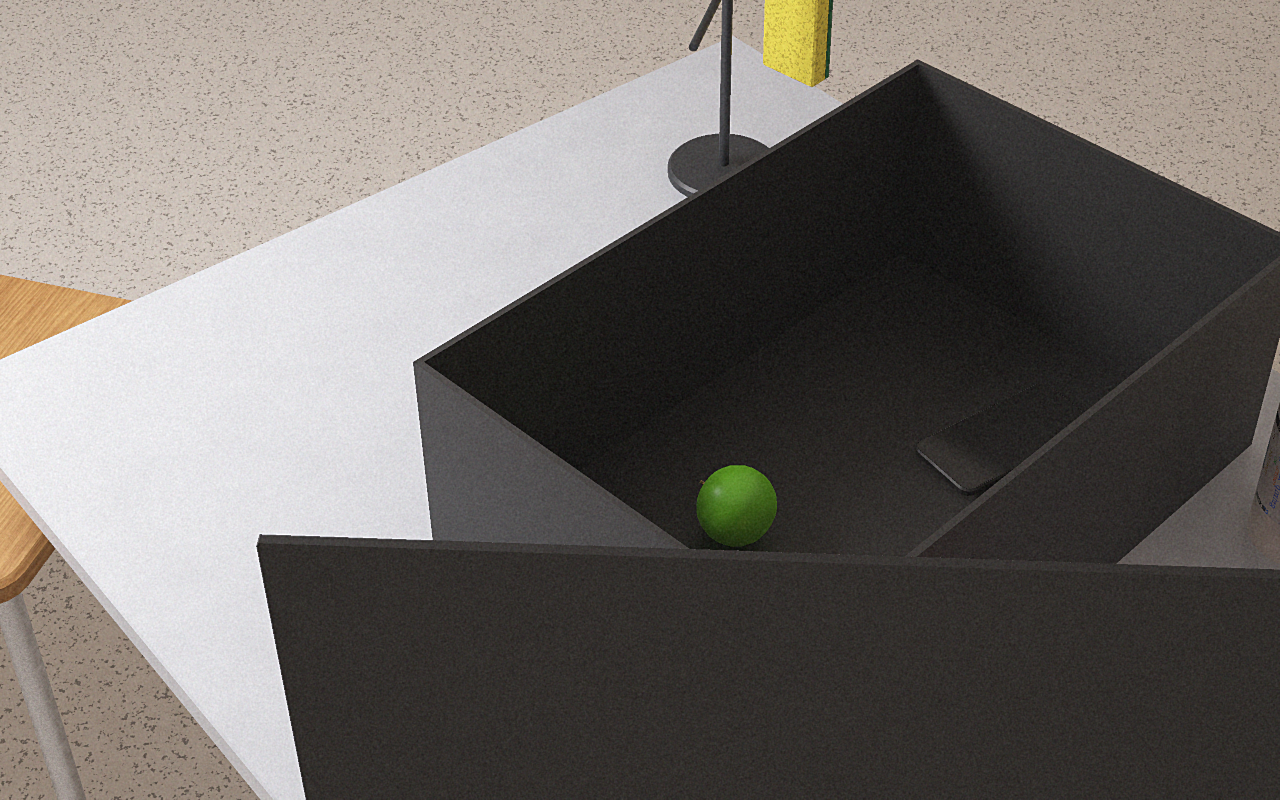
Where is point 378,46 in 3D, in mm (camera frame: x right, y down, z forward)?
(-453, -612, 3441)

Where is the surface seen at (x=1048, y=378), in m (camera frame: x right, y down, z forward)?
(0.372, -0.020, 1.811)

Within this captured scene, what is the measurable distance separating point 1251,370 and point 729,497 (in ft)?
1.479

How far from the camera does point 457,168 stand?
2.075 metres

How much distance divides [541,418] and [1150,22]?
218.2 centimetres

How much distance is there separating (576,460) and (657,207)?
0.400 metres

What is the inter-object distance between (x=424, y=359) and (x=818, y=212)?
1.530 feet

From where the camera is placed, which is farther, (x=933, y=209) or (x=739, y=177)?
(x=933, y=209)

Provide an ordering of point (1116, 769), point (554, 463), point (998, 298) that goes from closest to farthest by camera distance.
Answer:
1. point (1116, 769)
2. point (554, 463)
3. point (998, 298)

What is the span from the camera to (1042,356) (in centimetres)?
183.4

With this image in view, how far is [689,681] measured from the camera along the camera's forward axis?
100.8 centimetres

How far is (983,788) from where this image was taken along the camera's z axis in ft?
3.449

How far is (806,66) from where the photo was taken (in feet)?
6.600

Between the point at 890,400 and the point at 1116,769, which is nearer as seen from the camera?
the point at 1116,769

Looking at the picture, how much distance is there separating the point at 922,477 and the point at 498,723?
754mm

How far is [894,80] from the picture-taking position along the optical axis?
5.881 ft

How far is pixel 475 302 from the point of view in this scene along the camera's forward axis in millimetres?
1906

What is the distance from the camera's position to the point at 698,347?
1769mm

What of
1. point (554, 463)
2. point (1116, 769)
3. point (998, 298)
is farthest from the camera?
point (998, 298)

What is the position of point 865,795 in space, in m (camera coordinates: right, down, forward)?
(0.120, 0.211, 1.061)

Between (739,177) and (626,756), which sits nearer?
(626,756)

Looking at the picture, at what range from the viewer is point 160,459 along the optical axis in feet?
5.724

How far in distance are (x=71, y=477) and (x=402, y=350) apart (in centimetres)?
32.1
